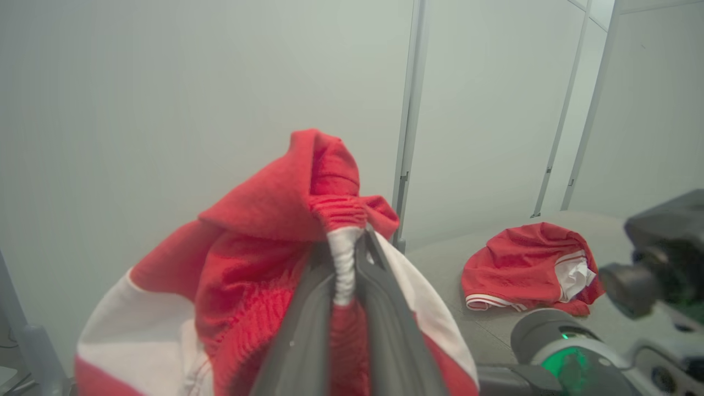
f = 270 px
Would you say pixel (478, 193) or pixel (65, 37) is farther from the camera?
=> pixel (478, 193)
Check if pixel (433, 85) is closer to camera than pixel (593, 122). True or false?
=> true
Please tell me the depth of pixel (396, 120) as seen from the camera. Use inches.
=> about 33.8 inches
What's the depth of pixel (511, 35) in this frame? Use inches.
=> about 39.0 inches
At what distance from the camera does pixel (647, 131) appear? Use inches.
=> about 42.4 inches
